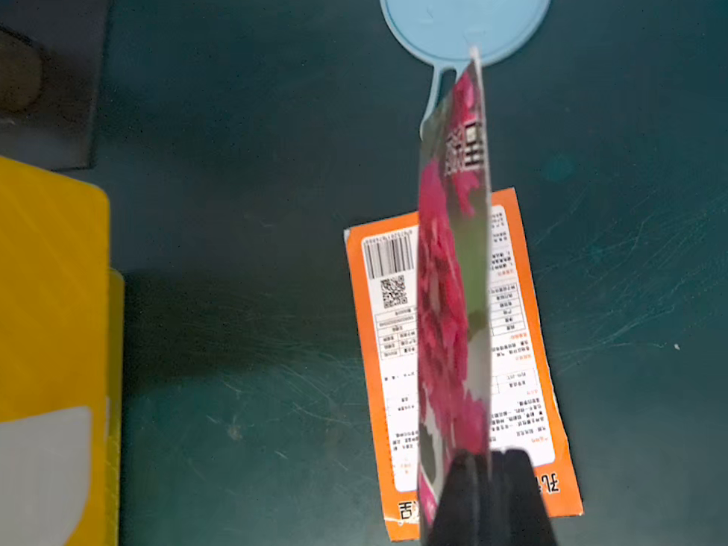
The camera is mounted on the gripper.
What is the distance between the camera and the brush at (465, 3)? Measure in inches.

Around 12.7 inches.

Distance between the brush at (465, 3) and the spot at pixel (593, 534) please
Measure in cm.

Looks like 31.6 centimetres.

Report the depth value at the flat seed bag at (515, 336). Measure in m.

Depth: 0.295 metres.

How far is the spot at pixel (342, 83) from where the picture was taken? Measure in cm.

Roughly 35.5 centimetres.

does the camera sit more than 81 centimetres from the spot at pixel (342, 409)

No.

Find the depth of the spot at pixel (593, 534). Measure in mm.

The camera is 273 millimetres from the spot at pixel (593, 534).

